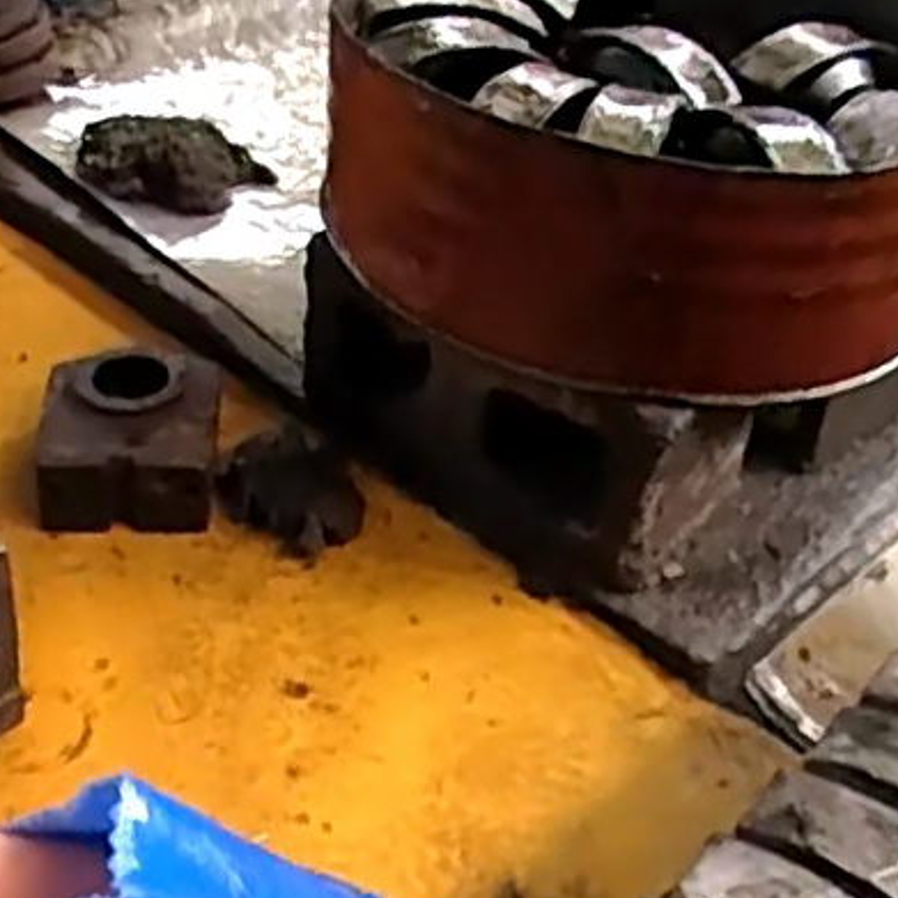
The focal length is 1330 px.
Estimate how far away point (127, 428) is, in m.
1.199
